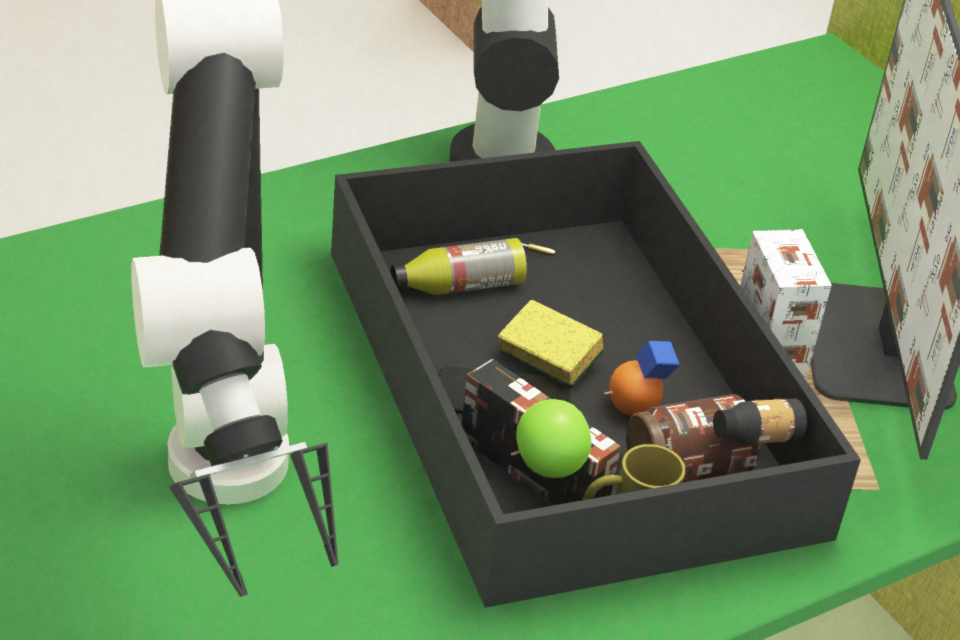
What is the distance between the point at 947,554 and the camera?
196.5cm

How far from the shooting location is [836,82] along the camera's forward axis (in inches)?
105.93

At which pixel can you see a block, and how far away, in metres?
(657, 360), 1.999 metres

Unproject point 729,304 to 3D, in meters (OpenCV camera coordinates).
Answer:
(0.288, -0.018, 2.086)

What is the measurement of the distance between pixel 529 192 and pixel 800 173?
1.436 ft

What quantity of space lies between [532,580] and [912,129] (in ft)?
2.383

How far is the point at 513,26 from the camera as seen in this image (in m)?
2.245

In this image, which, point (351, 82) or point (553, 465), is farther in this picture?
point (351, 82)

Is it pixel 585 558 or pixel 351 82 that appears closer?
pixel 585 558

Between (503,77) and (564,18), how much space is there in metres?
2.342

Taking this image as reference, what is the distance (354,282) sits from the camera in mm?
2154

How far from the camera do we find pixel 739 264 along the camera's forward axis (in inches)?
91.00

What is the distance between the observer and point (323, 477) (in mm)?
1647

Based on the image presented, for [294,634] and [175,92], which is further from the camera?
[294,634]

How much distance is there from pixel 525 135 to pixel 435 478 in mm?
600

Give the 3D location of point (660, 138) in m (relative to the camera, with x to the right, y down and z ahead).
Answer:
(0.252, -0.254, 2.526)

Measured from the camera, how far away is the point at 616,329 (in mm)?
2181

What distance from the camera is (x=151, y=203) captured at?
2297 mm
